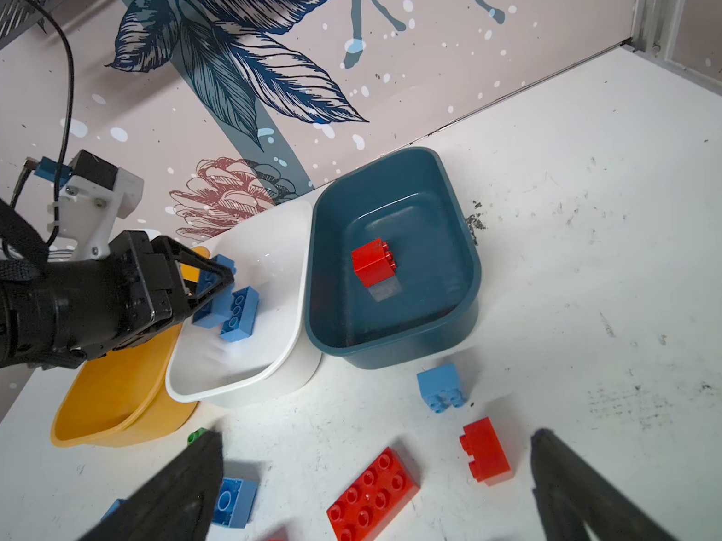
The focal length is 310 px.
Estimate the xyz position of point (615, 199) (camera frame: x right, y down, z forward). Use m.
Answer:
(0.254, -0.066, 0.293)

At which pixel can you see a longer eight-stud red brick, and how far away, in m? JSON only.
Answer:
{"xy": [372, 493], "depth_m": 0.230}

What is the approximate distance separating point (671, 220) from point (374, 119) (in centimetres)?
41.6

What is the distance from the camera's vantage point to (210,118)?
519mm

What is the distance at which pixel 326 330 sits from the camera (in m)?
0.31

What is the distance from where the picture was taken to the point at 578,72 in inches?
16.83

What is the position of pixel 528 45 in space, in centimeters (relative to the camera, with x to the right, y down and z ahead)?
(25.6, -32.1, 45.4)

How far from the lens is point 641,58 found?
0.39 metres

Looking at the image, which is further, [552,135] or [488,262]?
[552,135]

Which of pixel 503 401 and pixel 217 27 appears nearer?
pixel 503 401

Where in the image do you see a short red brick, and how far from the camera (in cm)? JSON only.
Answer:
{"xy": [487, 457], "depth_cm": 19.9}

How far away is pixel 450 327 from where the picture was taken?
0.25 meters

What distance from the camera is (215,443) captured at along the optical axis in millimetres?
94

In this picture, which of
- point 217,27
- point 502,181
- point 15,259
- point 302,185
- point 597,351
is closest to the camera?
point 15,259

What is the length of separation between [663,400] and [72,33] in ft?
2.45

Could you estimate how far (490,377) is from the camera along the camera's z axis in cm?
25.4

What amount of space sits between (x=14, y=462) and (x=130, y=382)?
21.1 centimetres

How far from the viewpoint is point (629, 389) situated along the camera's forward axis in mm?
208

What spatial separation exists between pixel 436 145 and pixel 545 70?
0.696ft
